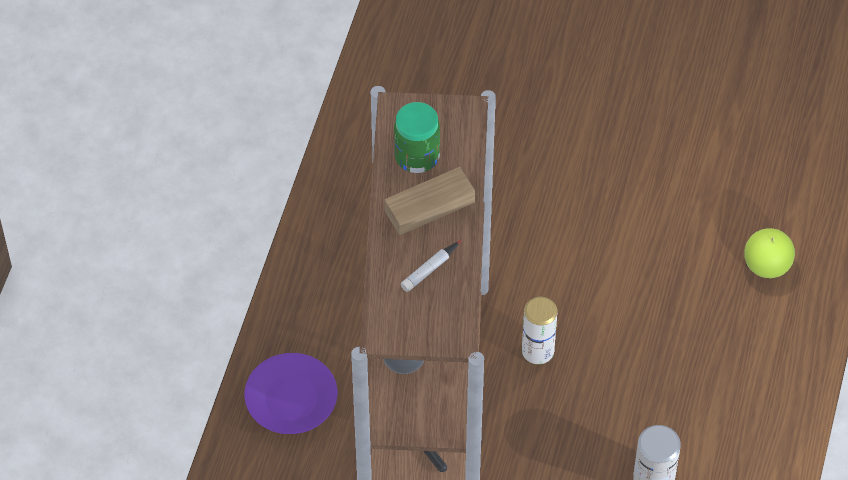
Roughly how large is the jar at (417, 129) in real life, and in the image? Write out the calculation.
Actual size ≈ 10.6 cm
Edges: (417, 102), (417, 172)
Size in pixels = 172 − 102 = 70 px
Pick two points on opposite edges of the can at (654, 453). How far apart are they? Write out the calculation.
Actual size ≈ 6.3 cm
Edges: (637, 451), (678, 456)
Size in pixels = √((678 − 637)² + (456 − 451)²) = 41 px
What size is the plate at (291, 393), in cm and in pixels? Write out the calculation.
Actual size ≈ 14.7 cm
Edges: (245, 393), (336, 393)
Size in pixels = 336 − 245 = 91 px
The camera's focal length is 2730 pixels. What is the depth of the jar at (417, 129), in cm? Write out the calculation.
Depth = focal length × actual size / size in pixels = 2730 × 10.6 / 70 = 413.4 cm
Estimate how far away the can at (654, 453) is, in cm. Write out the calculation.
Depth = focal length × actual size / size in pixels = 2730 × 6.3 / 41 = 419.5 cm
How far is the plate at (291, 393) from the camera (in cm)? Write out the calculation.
Depth = focal length × actual size / size in pixels = 2730 × 14.7 / 91 = 441.0 cm
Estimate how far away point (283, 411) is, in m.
4.389
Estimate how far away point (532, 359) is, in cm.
442.5
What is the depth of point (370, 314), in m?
3.847
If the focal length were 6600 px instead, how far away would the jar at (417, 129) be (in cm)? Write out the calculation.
Depth = focal length × actual size / size in pixels = 6600 × 10.6 / 70 = 999.4 cm
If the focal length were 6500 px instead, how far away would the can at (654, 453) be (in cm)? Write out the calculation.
Depth = focal length × actual size / size in pixels = 6500 × 6.3 / 41 = 998.8 cm
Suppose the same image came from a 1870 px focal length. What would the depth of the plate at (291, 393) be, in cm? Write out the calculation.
Depth = focal length × actual size / size in pixels = 1870 × 14.7 / 91 = 302.1 cm
